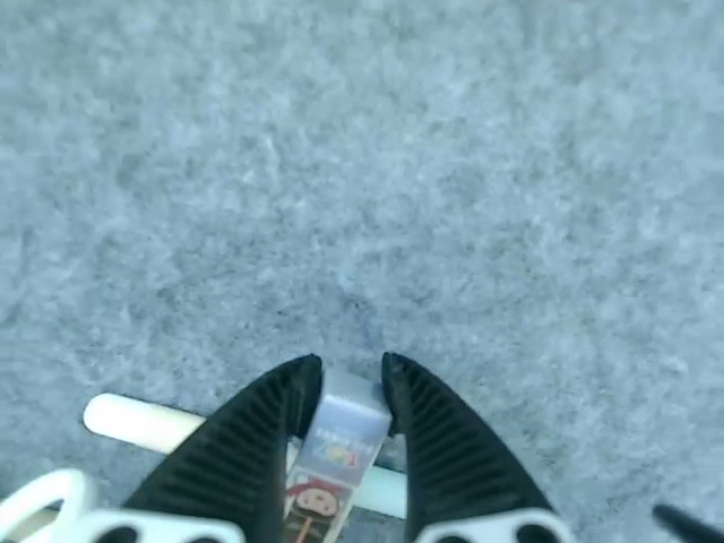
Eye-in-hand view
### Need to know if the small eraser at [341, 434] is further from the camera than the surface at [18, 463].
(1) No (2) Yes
(1) No

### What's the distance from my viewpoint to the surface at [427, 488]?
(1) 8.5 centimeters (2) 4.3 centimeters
(1) 8.5 centimeters

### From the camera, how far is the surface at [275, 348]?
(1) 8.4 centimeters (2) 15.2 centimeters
(2) 15.2 centimeters

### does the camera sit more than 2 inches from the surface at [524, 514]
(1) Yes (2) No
(1) Yes

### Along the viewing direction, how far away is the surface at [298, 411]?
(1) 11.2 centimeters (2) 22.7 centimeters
(1) 11.2 centimeters

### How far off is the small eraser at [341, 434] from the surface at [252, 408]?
2.3 centimeters

